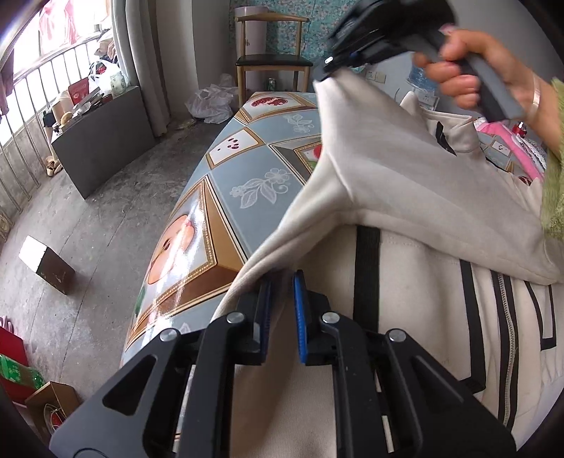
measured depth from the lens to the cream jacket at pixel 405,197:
0.134 metres
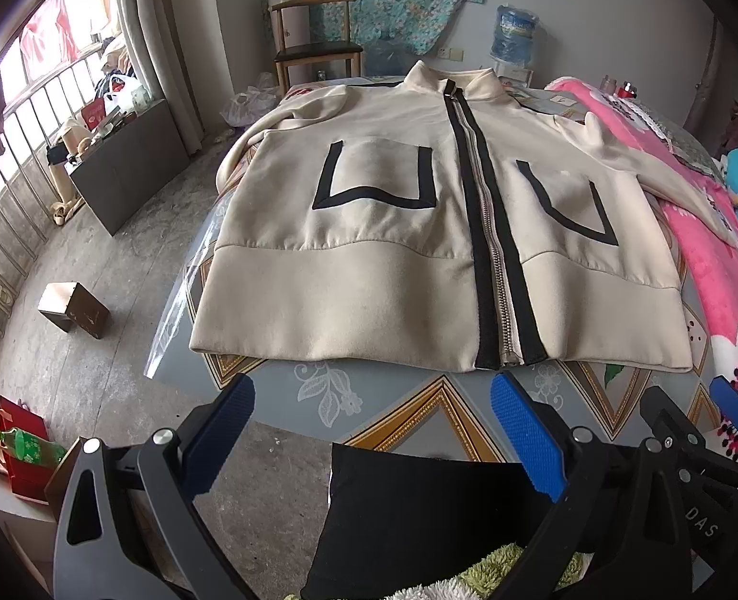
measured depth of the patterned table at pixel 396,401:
0.174 metres
